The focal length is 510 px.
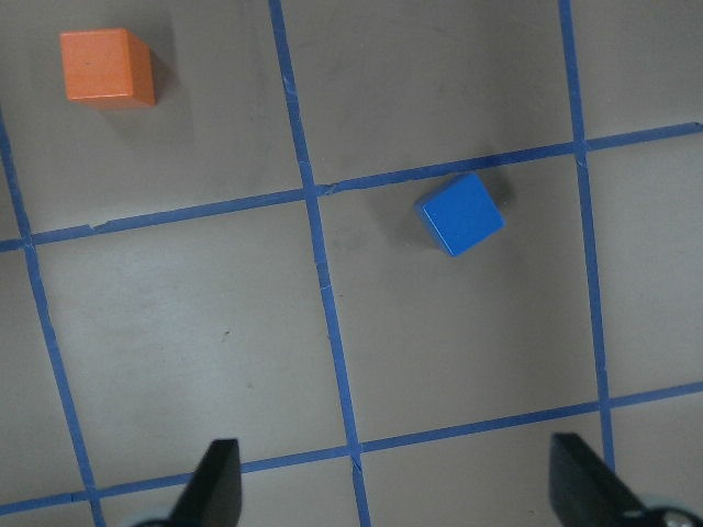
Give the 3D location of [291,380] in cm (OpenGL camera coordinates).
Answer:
(-5.6, -10.6, -46.3)

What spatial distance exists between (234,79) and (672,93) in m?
0.375

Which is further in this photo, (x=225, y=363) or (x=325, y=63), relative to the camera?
(x=225, y=363)

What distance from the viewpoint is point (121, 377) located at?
0.457 meters

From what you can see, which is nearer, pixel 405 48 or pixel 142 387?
pixel 405 48

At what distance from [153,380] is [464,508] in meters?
0.315

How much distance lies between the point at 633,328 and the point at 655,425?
3.92 inches

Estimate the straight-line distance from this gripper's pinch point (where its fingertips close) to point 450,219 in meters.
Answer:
0.262

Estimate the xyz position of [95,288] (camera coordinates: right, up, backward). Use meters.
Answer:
(-0.225, -0.021, -0.445)

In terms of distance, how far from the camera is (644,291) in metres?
0.464

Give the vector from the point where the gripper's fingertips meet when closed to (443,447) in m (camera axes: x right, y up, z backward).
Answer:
(0.072, -0.115, -0.318)

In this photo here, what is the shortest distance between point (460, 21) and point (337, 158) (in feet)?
0.499

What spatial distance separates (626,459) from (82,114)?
581 millimetres

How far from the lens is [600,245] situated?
0.456 metres

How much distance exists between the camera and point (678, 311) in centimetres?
46.8

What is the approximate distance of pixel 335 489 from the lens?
0.480 m

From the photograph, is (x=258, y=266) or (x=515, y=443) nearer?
(x=258, y=266)

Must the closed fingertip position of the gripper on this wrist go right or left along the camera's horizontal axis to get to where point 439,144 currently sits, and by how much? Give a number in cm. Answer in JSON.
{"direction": "right", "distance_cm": 6.2}

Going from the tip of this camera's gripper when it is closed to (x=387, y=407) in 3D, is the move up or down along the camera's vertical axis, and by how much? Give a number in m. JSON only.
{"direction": "down", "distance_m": 0.075}

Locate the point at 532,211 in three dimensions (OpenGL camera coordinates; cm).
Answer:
(15.7, 4.6, -44.9)

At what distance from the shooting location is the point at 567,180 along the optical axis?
44.7cm

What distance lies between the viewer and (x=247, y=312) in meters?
0.453

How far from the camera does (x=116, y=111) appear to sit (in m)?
0.425

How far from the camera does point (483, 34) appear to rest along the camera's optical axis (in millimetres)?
427

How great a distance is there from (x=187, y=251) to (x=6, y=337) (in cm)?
17.9
